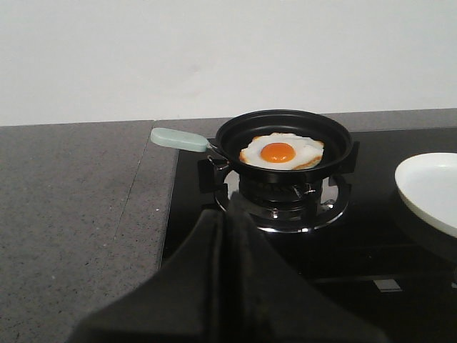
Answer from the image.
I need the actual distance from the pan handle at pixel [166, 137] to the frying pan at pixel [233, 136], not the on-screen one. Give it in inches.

Approx. 4.9in

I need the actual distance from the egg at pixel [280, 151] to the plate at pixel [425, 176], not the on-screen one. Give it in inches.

Approx. 8.8in

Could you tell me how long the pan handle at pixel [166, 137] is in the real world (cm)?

Approx. 6.5cm

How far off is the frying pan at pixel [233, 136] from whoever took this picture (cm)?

Approx. 47.7cm

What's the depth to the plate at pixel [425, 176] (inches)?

Approx. 19.2in

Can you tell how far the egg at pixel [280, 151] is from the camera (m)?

Approx. 0.421m

